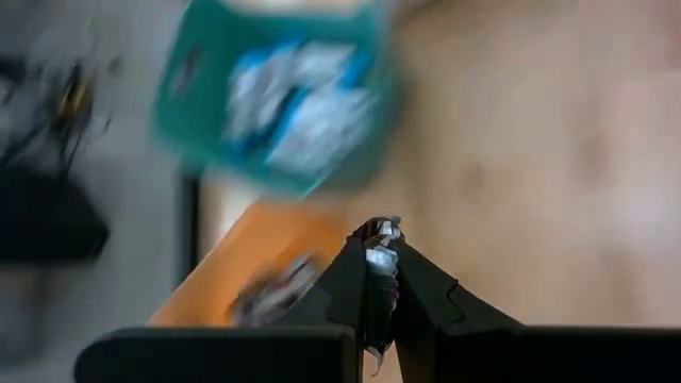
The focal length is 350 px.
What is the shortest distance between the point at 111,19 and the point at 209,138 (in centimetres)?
276.7

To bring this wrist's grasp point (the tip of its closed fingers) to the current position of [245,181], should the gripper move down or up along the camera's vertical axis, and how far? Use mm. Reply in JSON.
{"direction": "up", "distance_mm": 29}

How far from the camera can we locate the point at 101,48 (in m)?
2.38

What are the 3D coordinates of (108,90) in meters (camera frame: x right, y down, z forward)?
(-1.561, -0.688, 2.262)

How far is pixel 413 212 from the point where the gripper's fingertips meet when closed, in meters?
0.15

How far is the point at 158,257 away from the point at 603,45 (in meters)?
1.98

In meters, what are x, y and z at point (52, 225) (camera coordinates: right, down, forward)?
(-1.533, 0.160, 1.797)

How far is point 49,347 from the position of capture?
220.2cm

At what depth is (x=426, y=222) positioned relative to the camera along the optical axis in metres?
0.25

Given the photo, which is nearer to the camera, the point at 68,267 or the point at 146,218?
the point at 146,218

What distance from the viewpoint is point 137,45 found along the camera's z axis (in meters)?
2.15

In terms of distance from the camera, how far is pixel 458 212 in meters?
0.24

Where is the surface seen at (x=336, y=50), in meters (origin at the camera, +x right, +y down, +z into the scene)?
(-0.006, -0.119, 0.284)

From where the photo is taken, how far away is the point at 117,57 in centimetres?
225.6

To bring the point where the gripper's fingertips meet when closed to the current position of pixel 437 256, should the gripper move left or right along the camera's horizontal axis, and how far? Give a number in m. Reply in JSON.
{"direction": "right", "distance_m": 0.056}

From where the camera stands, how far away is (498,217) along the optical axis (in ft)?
0.74

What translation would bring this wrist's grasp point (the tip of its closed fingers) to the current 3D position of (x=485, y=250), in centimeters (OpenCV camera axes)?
(8.3, 1.8, 11.6)

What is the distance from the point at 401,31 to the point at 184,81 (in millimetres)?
198

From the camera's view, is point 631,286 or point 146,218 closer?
point 631,286

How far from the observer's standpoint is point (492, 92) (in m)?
0.24

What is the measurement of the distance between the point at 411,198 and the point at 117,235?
7.284 ft

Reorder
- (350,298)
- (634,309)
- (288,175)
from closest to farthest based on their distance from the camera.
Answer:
(350,298), (634,309), (288,175)

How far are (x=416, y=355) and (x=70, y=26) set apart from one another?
142.67 inches

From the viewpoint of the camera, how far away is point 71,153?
7.821ft

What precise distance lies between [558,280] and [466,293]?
0.17 metres

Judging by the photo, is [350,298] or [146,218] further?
[146,218]

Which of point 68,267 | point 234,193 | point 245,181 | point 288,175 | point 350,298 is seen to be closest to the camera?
point 350,298
